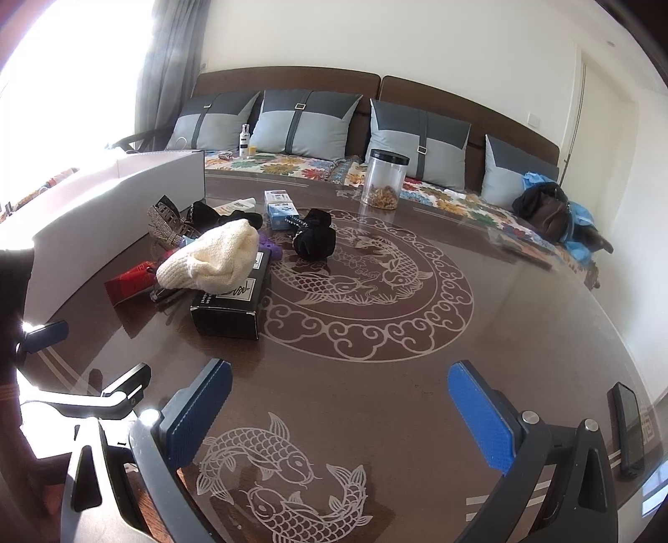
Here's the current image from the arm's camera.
Q: how far is it point (127, 277) to point (256, 307)
[mm]
A: Roughly 151 mm.
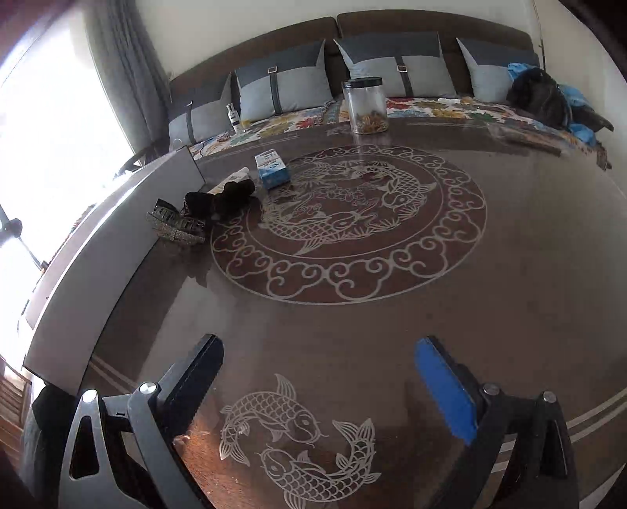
Q: how far is it point (127, 226) to point (384, 106)
[mm]
A: Roughly 524 mm.
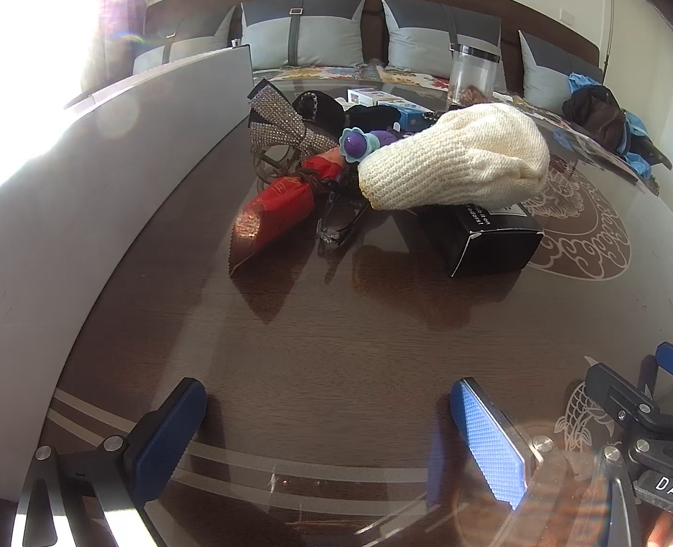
Q: how far is it point (496, 100) to point (142, 257)
[mm]
A: Roughly 1198 mm.
